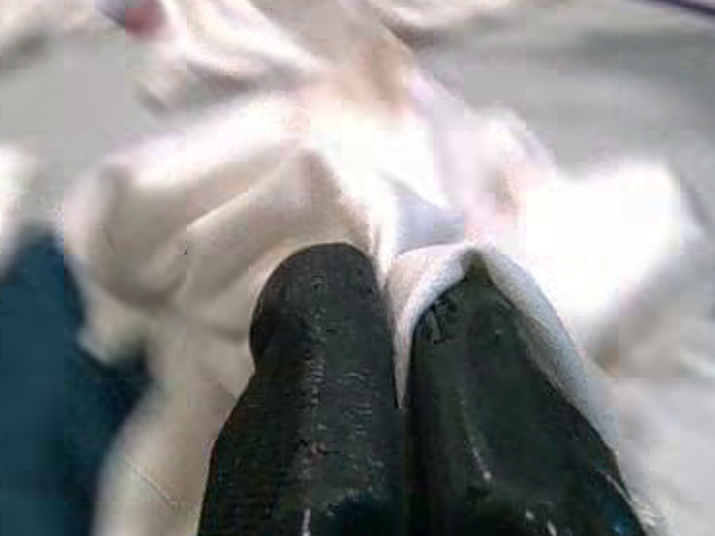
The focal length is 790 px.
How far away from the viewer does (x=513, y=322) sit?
74 mm

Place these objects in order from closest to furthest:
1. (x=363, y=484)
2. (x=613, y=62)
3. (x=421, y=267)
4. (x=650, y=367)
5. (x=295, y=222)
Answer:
(x=363, y=484) < (x=421, y=267) < (x=295, y=222) < (x=650, y=367) < (x=613, y=62)

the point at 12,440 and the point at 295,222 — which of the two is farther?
the point at 12,440

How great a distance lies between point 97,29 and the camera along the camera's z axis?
492mm

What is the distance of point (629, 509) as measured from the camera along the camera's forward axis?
0.206ft

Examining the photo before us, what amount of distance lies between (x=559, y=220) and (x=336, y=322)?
0.491 feet

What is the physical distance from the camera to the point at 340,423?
0.202ft

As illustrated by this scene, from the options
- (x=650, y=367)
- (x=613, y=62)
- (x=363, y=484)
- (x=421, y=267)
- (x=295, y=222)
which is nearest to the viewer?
(x=363, y=484)

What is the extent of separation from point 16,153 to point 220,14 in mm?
139

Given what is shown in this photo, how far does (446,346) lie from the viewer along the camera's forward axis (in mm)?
71

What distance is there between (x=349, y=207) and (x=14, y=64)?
453 mm

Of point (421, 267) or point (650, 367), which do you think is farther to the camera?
point (650, 367)

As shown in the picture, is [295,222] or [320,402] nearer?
[320,402]

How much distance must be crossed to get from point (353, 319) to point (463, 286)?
0.043ft

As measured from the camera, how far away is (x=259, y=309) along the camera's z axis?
8.0 centimetres

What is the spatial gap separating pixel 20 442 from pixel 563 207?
17.2cm

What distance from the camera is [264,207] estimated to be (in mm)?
118

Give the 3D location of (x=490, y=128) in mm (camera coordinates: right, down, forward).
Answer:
(38, -40, 228)

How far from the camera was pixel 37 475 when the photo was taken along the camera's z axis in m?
0.23

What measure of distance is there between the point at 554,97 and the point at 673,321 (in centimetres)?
16.8

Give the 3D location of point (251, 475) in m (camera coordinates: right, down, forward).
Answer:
(-0.008, 0.016, 0.061)

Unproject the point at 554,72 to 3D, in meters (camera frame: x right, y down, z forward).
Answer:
(0.093, -0.092, 0.373)

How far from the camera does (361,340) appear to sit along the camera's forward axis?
69mm
